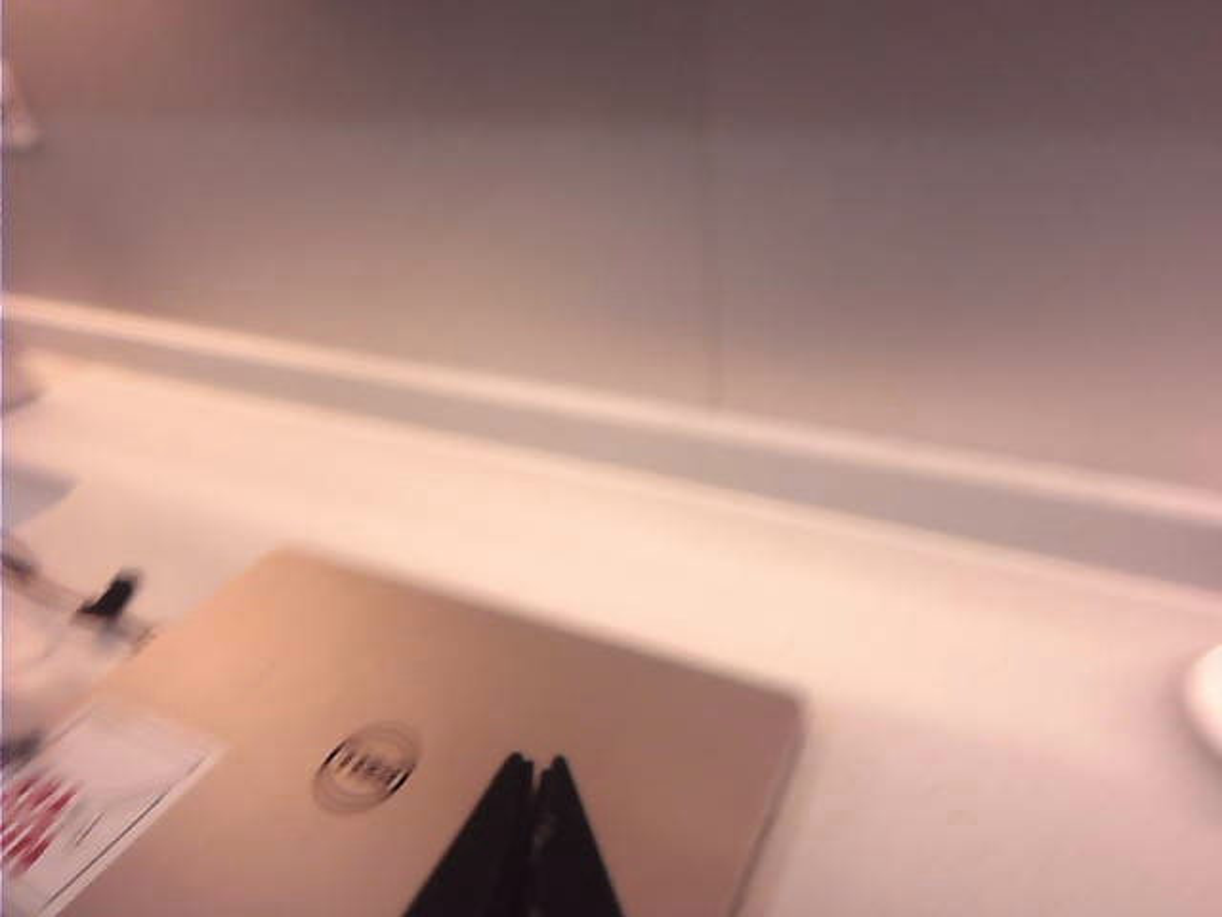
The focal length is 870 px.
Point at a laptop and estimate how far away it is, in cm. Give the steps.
Position in the image: (367, 702)
Opposite edges: (207, 733), (799, 733)
Size in the image = 799 - 207 = 592 px
True size ≈ 26.5 cm
Distance from the camera = focal length · true size / size in the image = 870 · 26.5 / 592 = 38.9 cm
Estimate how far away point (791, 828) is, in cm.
35.7
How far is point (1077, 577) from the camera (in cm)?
47.6
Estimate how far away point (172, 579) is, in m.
0.535
